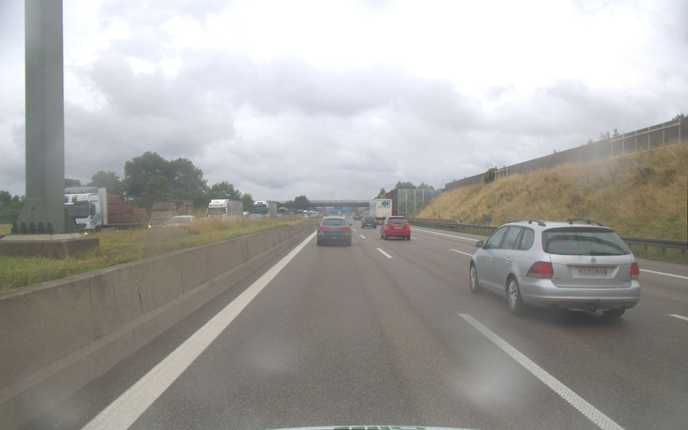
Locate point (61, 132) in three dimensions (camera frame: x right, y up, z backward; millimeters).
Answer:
(-4594, 1199, -9228)

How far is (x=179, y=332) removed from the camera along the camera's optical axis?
7.35m

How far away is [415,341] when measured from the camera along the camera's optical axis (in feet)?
23.2

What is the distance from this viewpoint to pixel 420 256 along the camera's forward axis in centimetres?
2203

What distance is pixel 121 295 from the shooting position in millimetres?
6308

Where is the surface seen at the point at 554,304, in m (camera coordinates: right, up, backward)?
(2.65, -1.15, -7.48)

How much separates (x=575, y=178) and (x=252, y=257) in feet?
146

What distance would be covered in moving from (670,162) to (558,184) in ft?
57.4

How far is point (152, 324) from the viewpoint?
22.8 ft

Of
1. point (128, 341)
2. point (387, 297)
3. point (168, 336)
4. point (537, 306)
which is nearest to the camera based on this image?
point (128, 341)

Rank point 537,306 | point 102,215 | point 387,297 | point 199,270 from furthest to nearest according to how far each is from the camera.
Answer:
1. point 102,215
2. point 387,297
3. point 199,270
4. point 537,306

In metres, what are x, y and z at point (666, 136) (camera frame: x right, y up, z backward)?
(24.26, 5.46, -44.27)

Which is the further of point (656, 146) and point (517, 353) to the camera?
point (656, 146)

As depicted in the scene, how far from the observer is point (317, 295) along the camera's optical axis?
11008 mm

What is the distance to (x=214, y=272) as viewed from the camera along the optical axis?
1085 cm

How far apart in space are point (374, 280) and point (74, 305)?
9297mm

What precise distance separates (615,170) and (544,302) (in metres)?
43.0

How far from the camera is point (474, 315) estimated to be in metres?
9.03

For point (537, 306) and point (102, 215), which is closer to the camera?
point (537, 306)

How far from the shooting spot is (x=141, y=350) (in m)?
6.43

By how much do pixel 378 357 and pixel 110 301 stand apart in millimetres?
2858

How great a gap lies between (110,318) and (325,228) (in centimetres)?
2140
